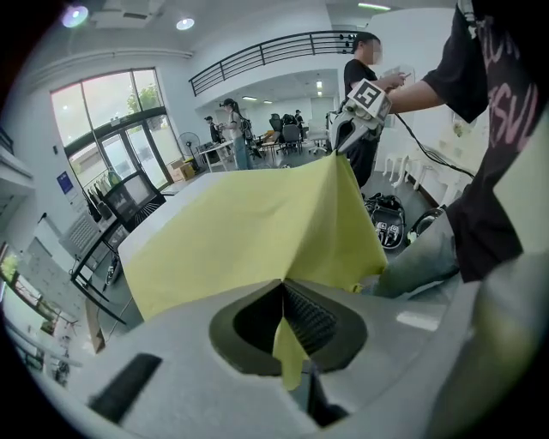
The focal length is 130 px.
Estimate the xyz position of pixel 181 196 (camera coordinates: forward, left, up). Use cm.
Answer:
(59.8, 52.2, 11.0)

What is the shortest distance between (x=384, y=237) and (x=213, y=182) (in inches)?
53.25

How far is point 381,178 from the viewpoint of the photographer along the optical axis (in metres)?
1.796

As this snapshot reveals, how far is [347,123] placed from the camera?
0.277m

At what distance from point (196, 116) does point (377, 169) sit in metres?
6.194

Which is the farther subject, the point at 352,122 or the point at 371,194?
the point at 371,194

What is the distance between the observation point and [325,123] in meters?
3.065

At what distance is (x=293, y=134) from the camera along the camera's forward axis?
2865mm

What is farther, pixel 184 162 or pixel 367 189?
pixel 184 162

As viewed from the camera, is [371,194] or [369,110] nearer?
[369,110]

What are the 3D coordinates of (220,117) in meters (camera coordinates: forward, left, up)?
(4.859, 2.733, 4.700)

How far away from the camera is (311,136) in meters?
2.896

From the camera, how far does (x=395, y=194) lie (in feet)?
4.791

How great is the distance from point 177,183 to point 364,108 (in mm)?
4887

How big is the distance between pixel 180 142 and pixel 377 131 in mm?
5612

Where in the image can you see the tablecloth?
[250,231]

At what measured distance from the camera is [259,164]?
3.194 m

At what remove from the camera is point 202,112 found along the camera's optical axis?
13.142 ft
